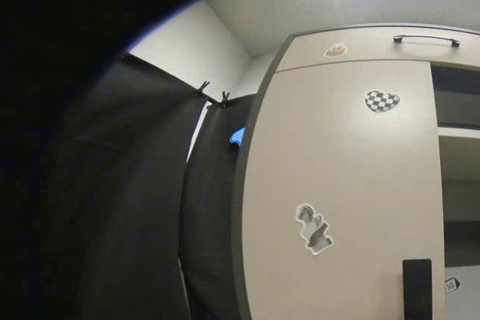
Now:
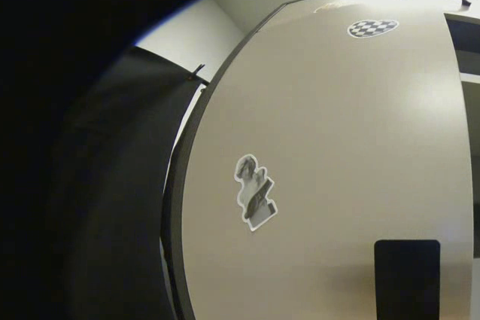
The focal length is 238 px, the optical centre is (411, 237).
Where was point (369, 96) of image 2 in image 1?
[388, 160]
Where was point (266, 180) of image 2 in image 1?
[323, 223]
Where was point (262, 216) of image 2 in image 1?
[321, 246]
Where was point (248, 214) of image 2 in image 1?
[310, 244]
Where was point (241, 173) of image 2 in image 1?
[302, 216]
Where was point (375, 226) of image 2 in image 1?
[397, 251]
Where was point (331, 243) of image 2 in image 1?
[369, 262]
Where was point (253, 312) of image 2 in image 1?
[311, 310]
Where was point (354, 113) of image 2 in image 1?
[379, 174]
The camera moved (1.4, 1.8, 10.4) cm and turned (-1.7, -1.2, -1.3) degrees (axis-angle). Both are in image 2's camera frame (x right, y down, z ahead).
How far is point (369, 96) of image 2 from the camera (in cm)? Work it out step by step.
In image 1: (388, 160)
Lens distortion: too large to triangulate
Estimated depth ≈ 15.7 cm
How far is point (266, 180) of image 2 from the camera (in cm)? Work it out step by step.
In image 1: (323, 223)
Lens distortion: too large to triangulate
Estimated depth ≈ 15.1 cm
